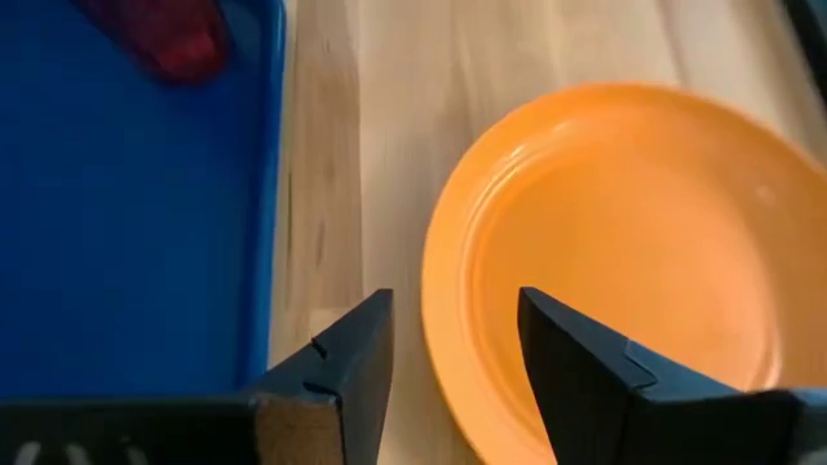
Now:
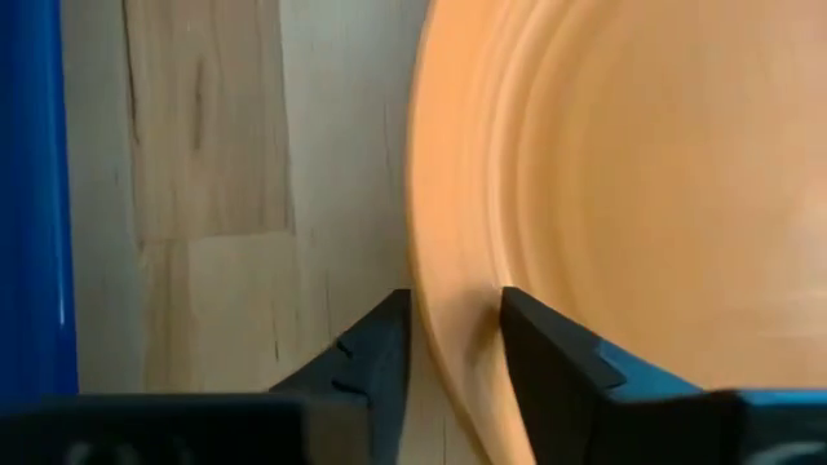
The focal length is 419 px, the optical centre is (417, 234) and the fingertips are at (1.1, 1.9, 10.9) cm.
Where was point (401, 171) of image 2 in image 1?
[418, 275]
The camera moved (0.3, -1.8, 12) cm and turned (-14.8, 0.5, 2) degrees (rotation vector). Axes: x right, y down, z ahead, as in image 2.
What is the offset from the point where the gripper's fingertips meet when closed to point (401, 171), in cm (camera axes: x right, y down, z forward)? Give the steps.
Same point in image 1: (418, 275)
Lens distortion: small, but there's too little parallax to triangulate reliably
Depth by eye ≈ 12.0 cm
Right of the camera = (x - centre x) · depth / focal length = (401 - 417) · 12.0 / 419 = -0.5 cm
Down from the camera = (y - centre y) · depth / focal length = (171 - 234) · 12.0 / 419 = -1.8 cm
From the fingertips = (right, down, depth) - fingertips = (-0.5, -1.8, 12.0) - (1.1, 1.9, 10.9) = (-1.6, -3.7, 1.1) cm
If I closed now, would that point be between the fingertips? no
